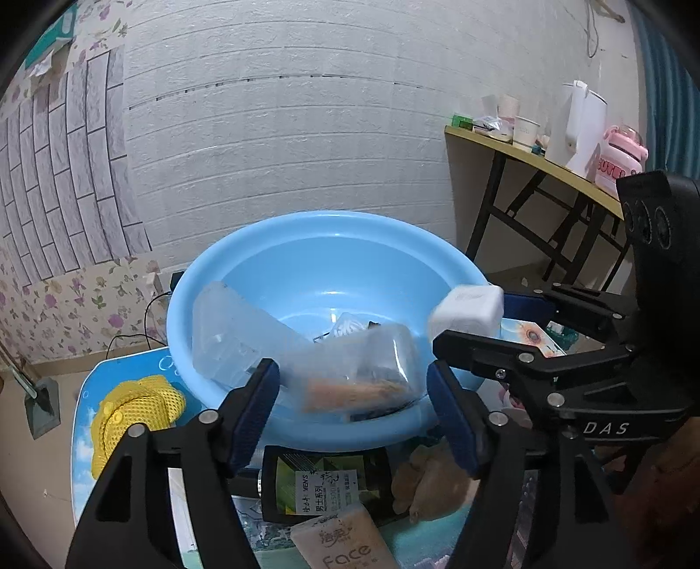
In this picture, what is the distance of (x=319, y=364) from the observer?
0.128 meters

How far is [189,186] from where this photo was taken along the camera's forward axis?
546mm

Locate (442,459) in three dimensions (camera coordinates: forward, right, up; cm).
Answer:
(13.0, 5.3, -9.8)

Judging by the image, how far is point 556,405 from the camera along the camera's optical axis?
0.210 feet

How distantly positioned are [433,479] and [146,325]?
37.48 inches

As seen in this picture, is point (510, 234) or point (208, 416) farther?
point (510, 234)

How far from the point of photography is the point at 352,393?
0.383 feet

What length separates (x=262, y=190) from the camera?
25.09 inches

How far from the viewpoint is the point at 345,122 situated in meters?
0.594

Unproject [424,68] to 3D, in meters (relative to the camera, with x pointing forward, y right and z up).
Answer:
(0.539, 0.203, 0.632)

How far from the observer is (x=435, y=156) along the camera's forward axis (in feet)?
2.440

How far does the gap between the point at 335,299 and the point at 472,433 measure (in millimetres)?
251

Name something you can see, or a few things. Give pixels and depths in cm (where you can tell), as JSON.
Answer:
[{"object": "light blue basin", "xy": [245, 280], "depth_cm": 25.6}, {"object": "tan plush toy", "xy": [433, 482], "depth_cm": 11.6}, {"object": "clear lid", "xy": [227, 333]}, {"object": "side table", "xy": [538, 162], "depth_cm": 44.2}]

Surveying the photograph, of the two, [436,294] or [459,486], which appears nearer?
[459,486]

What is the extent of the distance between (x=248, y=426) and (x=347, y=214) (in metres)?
0.261

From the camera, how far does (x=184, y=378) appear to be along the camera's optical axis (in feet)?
0.402

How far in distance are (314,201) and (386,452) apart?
673 mm

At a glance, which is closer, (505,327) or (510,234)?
(505,327)
